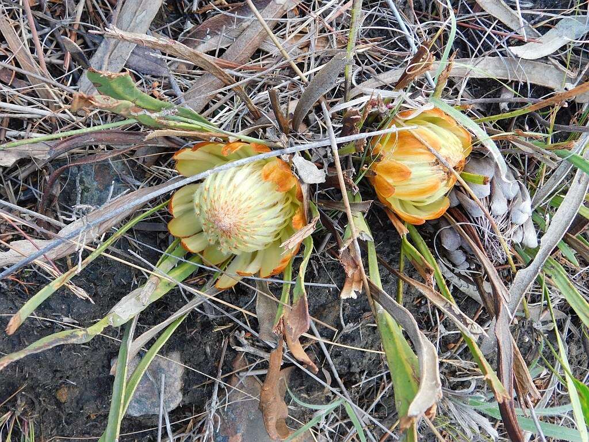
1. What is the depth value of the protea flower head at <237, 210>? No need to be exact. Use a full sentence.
The protea flower head at <237, 210> sits 26 cm from the camera.
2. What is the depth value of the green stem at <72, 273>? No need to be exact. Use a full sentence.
The green stem at <72, 273> sits 27 cm from the camera.
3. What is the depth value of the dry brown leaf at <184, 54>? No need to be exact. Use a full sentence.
The dry brown leaf at <184, 54> sits 26 cm from the camera.
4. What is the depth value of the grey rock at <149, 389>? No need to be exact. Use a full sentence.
The grey rock at <149, 389> sits 32 cm from the camera.
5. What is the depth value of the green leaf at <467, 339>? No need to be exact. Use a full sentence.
The green leaf at <467, 339> sits 26 cm from the camera.
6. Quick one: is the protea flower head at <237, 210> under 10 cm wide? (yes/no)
yes
